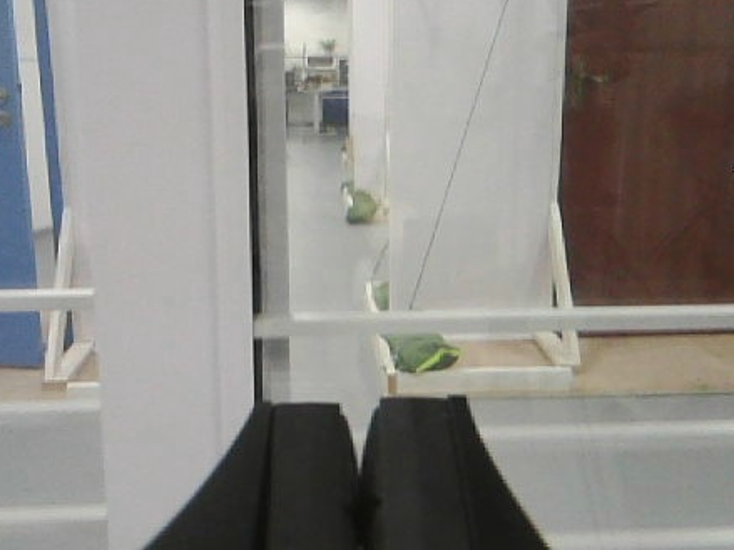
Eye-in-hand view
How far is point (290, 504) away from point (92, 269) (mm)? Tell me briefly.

Roughly 337 mm.

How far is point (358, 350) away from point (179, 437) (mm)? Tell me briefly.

Roughly 101 mm.

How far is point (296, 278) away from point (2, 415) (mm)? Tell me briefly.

Roughly 186 mm.

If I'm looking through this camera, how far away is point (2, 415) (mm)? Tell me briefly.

It's roughly 474 mm from the lens.

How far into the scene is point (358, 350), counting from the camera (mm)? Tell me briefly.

It's 432 mm away.

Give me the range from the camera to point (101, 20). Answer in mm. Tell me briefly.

409 mm.

